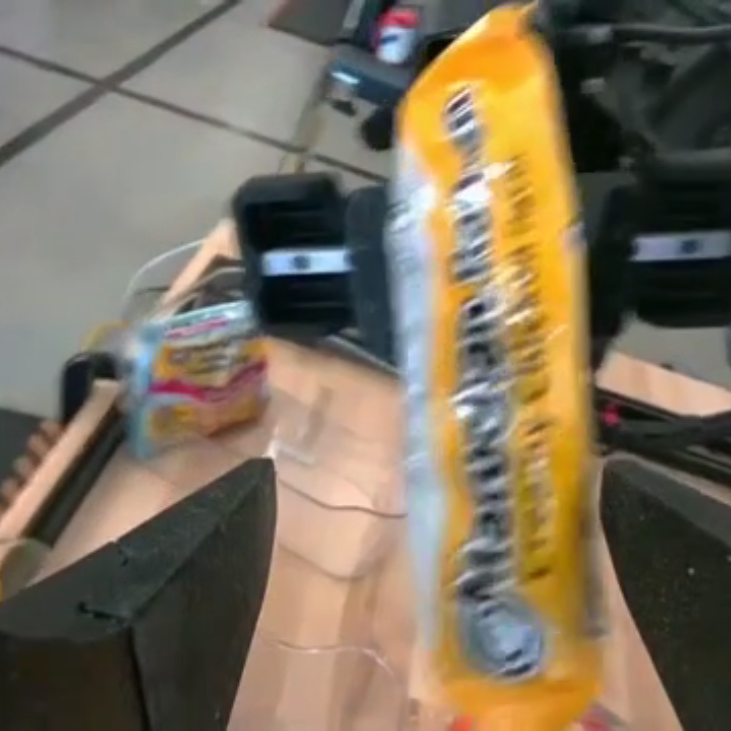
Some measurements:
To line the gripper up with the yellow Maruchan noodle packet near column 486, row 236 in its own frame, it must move 3.7 cm up.
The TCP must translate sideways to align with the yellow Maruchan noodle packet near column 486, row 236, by 0.9 cm right.
